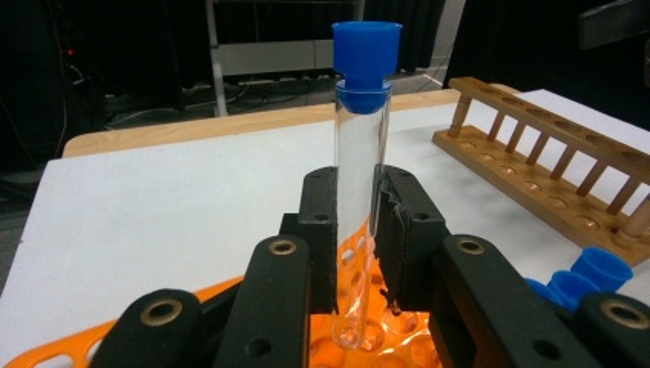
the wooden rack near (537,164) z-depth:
15.2 inches.
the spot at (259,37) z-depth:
74.1 inches.
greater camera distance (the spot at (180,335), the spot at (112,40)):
The spot at (112,40).
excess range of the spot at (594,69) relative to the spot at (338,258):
34.2 inches.
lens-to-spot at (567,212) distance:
12.5 inches.
